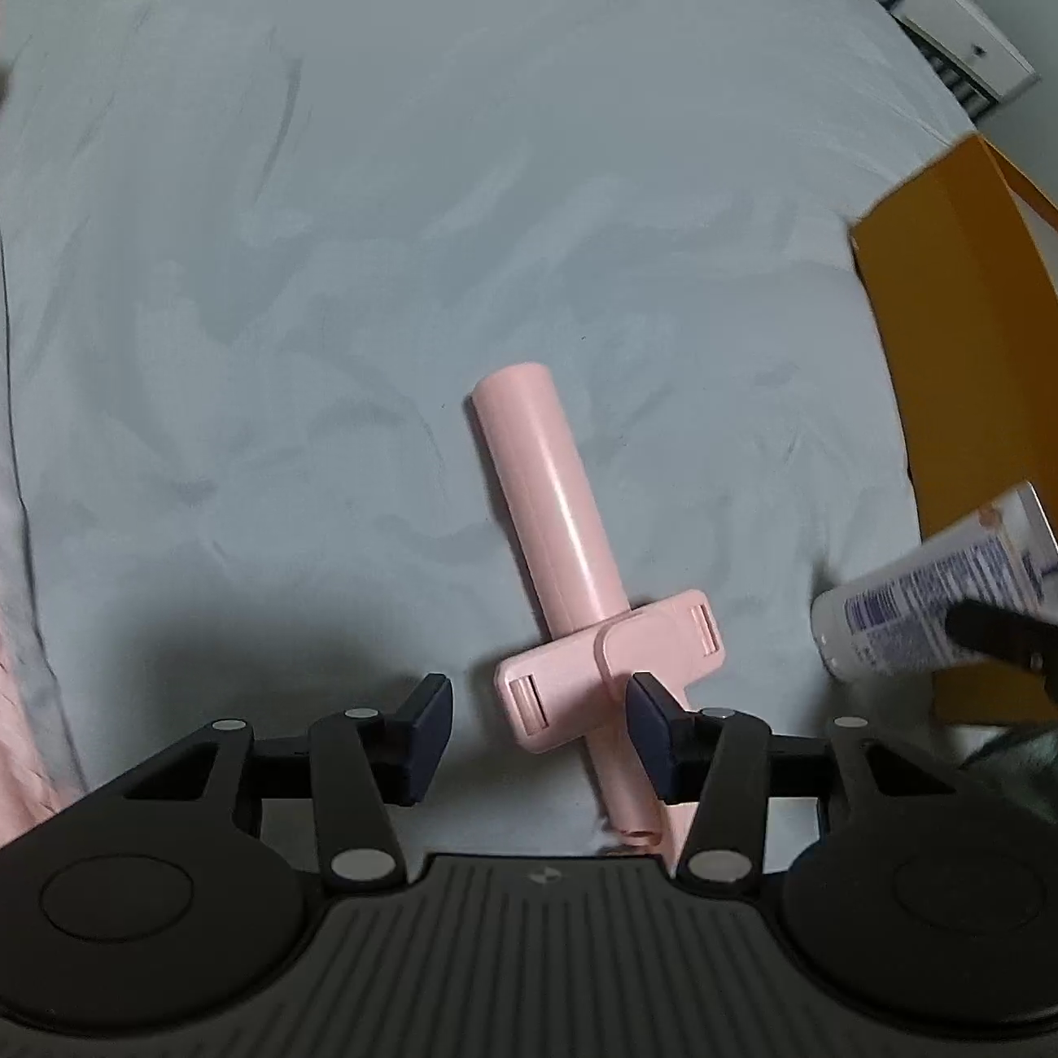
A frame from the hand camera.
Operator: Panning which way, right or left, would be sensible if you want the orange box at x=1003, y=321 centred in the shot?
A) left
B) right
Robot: B
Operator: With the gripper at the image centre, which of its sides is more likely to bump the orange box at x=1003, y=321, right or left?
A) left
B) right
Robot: B
